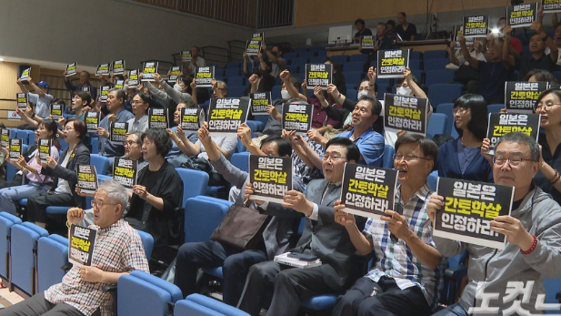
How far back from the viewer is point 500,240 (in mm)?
1765

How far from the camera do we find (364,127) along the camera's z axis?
349 centimetres

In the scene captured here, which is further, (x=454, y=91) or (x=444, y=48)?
(x=444, y=48)

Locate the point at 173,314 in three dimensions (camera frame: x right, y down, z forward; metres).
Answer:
(-0.40, 0.59, 2.06)

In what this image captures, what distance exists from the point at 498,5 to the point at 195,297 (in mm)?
7944

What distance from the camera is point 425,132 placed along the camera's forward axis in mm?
3017

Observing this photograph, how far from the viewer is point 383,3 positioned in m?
9.81

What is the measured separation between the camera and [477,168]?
2.84 metres

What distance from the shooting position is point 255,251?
283 cm

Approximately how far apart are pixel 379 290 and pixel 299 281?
34 centimetres

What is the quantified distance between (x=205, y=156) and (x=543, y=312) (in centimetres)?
318

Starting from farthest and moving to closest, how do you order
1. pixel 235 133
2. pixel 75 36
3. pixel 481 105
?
1. pixel 75 36
2. pixel 235 133
3. pixel 481 105

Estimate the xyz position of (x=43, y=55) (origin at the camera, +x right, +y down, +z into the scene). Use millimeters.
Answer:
(-4298, -1861, 9983)

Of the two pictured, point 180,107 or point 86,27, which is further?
point 86,27

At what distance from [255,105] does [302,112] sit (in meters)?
1.32

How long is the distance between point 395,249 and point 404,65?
2.22 meters

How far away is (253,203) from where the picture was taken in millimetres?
3105

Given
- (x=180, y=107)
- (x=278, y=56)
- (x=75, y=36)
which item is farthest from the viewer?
(x=75, y=36)

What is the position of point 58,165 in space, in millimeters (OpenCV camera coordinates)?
(-1780, 58, 4418)

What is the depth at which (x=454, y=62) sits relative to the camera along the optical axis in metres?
6.23

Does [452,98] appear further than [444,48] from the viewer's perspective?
No

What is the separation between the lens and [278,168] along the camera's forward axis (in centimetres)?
254

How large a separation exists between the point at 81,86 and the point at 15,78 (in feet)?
9.07
